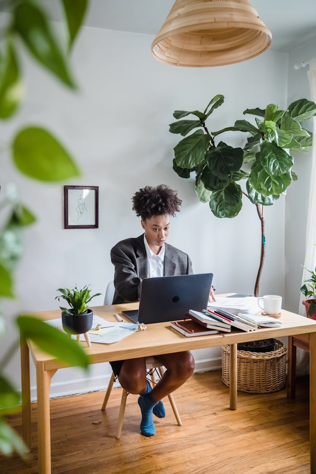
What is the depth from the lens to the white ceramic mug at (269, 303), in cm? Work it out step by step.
Edges: (258, 304), (281, 304)
Real size across the view: about 12.6 cm
Size in pixels = 281 - 258 = 23 px
Focal length: about 410 px
Depth = focal length * real size / size in pixels = 410 * 12.6 / 23 = 224.6 cm
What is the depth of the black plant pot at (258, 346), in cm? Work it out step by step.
Edges: (237, 349), (275, 344)
Real size across the view: about 28.4 cm
Size in pixels = sqrt((275 - 237)^2 + (349 - 344)^2) = 38 px
Depth = focal length * real size / size in pixels = 410 * 28.4 / 38 = 306.4 cm
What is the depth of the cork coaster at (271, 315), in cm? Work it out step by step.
Edges: (261, 314), (281, 315)
Real size across the view: about 10.6 cm
Size in pixels = sqrt((281 - 261)^2 + (315 - 314)^2) = 20 px
Depth = focal length * real size / size in pixels = 410 * 10.6 / 20 = 217.3 cm
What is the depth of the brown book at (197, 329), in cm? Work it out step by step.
Edges: (170, 324), (219, 332)
Real size across the view: about 22.9 cm
Size in pixels = sqrt((219 - 170)^2 + (332 - 324)^2) = 50 px
Depth = focal length * real size / size in pixels = 410 * 22.9 / 50 = 187.8 cm
